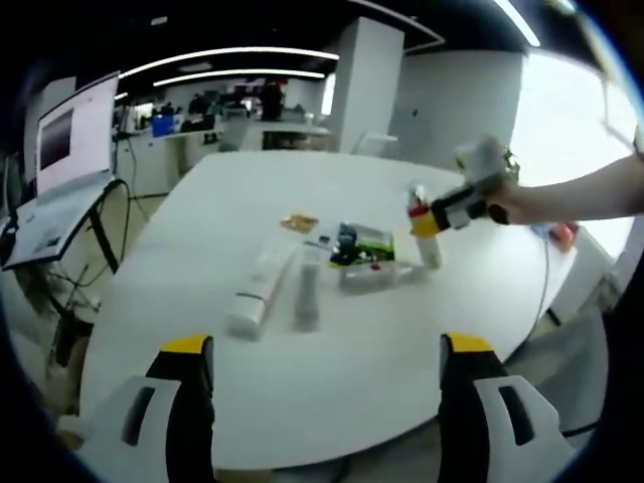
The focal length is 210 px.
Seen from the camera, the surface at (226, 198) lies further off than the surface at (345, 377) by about 32.1 cm.
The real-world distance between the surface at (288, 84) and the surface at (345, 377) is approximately 570.1 cm.
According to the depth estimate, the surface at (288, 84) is 416.0 cm from the camera.
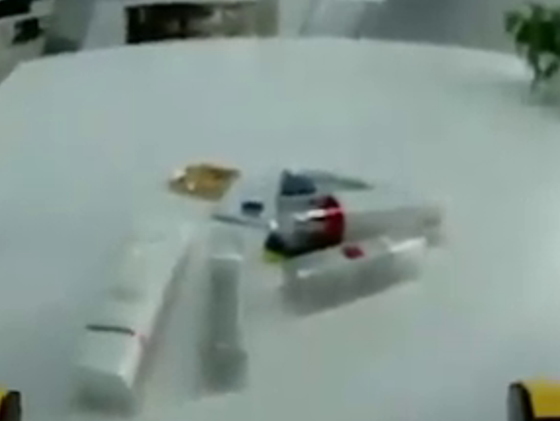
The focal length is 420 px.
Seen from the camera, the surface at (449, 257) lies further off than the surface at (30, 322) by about 10.2 cm.
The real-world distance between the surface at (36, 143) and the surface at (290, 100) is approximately 41.3 cm.
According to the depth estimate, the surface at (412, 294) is 33.2 cm from the camera.
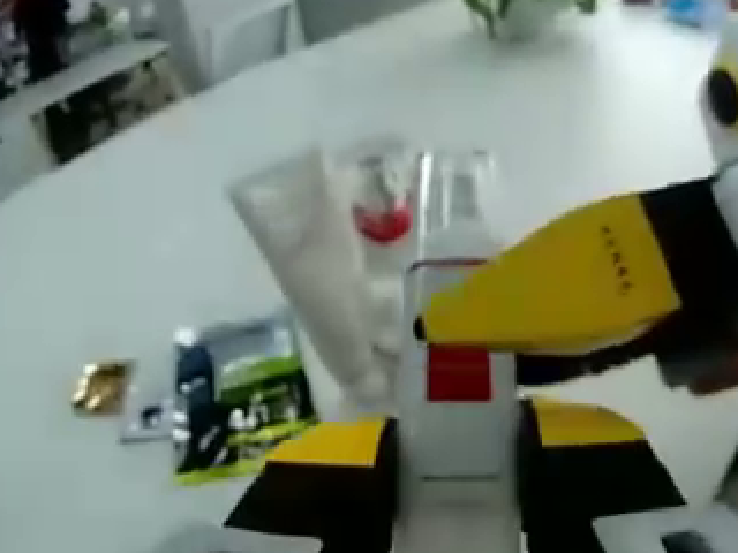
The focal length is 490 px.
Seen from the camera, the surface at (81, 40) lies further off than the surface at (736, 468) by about 276.9 cm.
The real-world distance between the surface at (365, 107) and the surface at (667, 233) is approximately 74.2 cm.
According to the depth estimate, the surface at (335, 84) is 91.1 cm from the camera.
